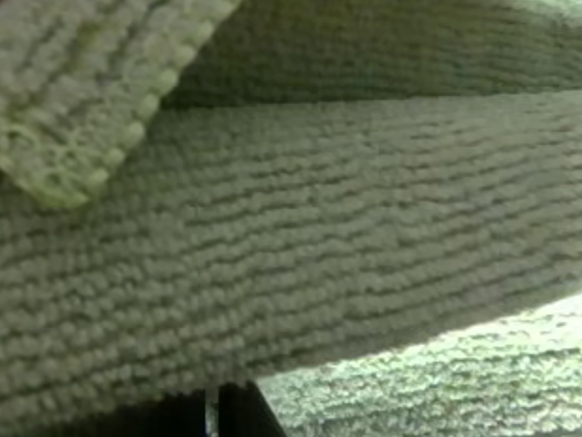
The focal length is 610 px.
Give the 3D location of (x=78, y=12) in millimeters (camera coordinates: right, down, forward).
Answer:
(-21, -21, 58)

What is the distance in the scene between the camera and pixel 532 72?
10.9cm

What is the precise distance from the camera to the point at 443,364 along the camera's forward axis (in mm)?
119

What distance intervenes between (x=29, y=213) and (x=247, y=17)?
3.7 centimetres

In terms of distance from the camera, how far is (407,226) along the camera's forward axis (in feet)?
0.248

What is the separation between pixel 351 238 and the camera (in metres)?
0.072

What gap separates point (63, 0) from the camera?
0.059m

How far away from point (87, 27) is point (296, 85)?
3.5 centimetres

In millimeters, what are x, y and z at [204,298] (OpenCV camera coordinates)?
(-9, 8, 63)

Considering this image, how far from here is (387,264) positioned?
0.240ft

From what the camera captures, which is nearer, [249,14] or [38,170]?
[38,170]

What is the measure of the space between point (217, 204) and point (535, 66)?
0.070m

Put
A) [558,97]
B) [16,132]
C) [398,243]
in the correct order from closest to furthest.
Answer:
[16,132] < [398,243] < [558,97]

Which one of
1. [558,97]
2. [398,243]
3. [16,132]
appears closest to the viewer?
[16,132]

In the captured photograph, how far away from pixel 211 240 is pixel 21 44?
1.09 inches

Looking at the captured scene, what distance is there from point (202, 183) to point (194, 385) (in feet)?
0.069

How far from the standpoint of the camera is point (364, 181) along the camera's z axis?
2.93 inches

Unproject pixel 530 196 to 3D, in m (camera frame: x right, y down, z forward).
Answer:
(0.030, -0.003, 0.084)

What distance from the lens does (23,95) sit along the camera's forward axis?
2.09 inches

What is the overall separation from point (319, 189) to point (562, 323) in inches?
3.23

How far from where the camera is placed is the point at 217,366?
0.063 m

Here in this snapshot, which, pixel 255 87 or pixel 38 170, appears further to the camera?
pixel 255 87
